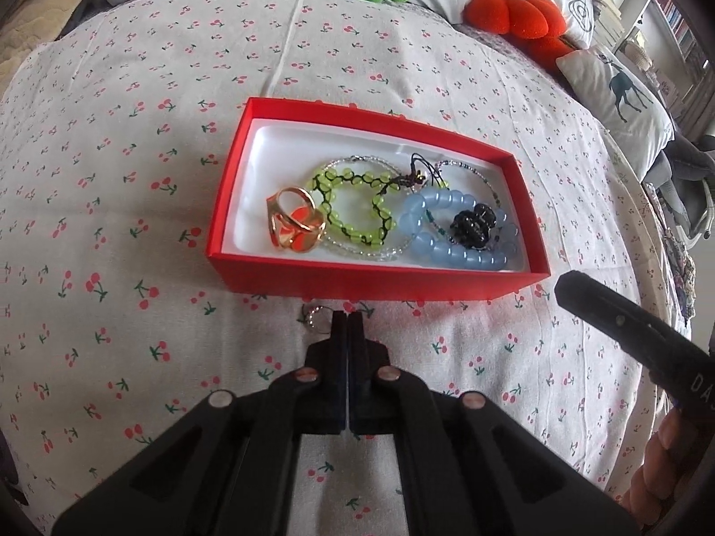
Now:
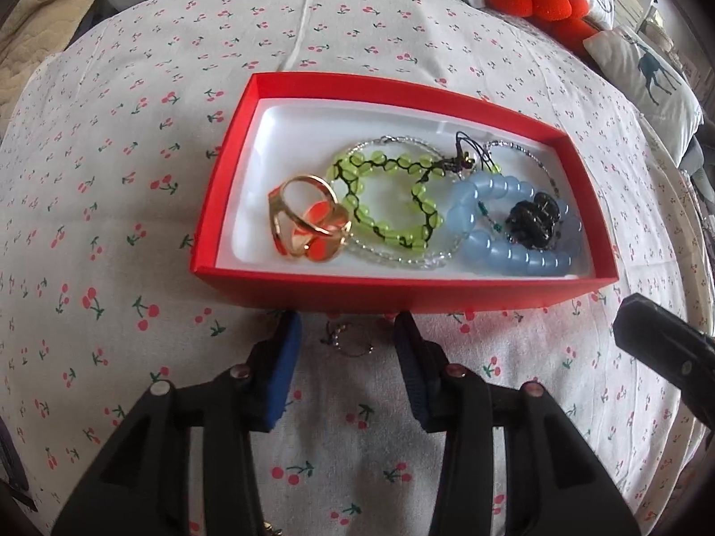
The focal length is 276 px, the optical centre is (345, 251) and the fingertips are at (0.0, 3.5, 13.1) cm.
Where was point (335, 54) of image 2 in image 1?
[315, 72]
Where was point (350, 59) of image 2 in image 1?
[328, 79]
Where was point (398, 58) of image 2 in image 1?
[371, 78]
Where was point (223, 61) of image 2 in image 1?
[214, 72]
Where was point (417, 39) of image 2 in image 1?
[391, 60]
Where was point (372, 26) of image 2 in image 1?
[350, 45]
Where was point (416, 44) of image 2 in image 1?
[388, 65]
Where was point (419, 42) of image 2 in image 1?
[392, 63]
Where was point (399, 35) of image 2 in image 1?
[374, 56]
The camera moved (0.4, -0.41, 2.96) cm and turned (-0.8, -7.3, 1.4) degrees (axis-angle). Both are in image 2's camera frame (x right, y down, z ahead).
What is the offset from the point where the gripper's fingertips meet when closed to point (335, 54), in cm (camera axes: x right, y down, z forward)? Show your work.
Match in image 1: (315, 72)
Lens distortion: too large to triangulate
Depth by eye ≈ 19.0 cm
Right of the camera ≈ -0.9 cm
Down from the camera ≈ -16.7 cm
From the fingertips = (right, down, depth) - fingertips = (-0.9, -16.7, 19.0) - (0.0, 3.5, 13.1) = (-0.9, -20.2, 5.9) cm
Is that point where the fingertips would close? no
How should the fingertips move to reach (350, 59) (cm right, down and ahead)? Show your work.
Match in image 1: (328, 79)
Lens distortion: too large to triangulate
Depth by eye ≈ 18.7 cm
Right of the camera ≈ 0.4 cm
Down from the camera ≈ -15.8 cm
From the fingertips = (right, down, depth) - fingertips = (0.4, -15.8, 18.7) - (0.0, 3.5, 13.1) = (0.4, -19.3, 5.6) cm
Is that point where the fingertips would close? no
